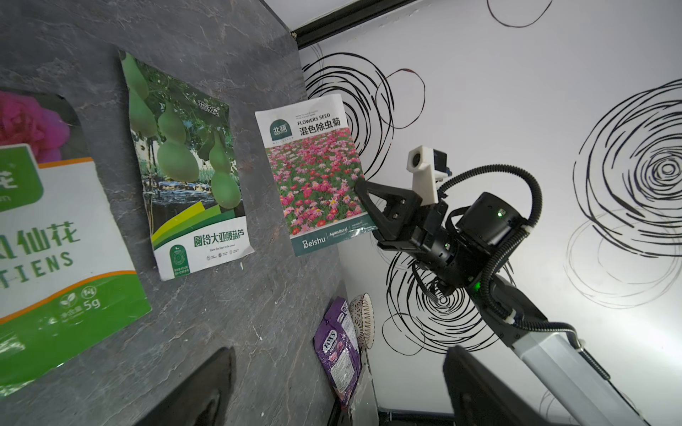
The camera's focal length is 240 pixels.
measured depth of pixel (152,284) ... 7.4 inches
depth order pixel (602,384) vs pixel (404,72) - farther ... pixel (404,72)
est. distance pixel (602,384) to pixel (404,72) ... 23.3 inches
range pixel (604,135) to pixel (152,284) ... 30.1 inches
pixel (611,193) distance from lens ... 19.2 inches
closest between pixel (257,89) and pixel (604,135) ... pixel (257,89)
